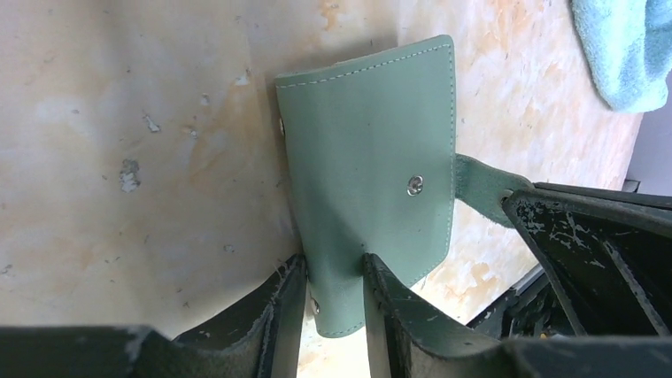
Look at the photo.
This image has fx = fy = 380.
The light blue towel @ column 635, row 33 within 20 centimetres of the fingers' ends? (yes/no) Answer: No
